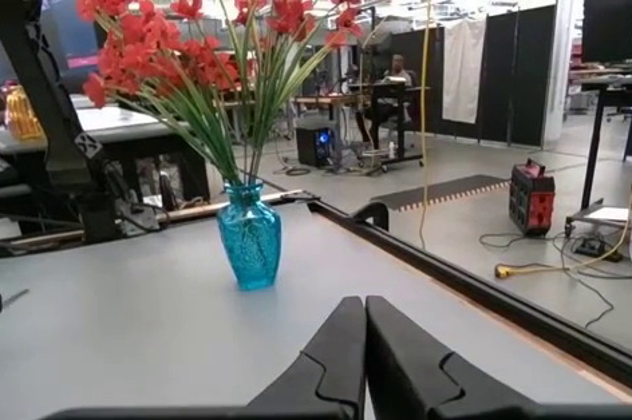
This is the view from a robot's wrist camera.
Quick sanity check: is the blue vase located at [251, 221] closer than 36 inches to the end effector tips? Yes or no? yes
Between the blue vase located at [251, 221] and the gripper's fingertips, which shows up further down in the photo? the gripper's fingertips
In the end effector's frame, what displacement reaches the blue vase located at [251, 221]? 3.9 inches to the left, 4.0 inches down, 15.7 inches forward
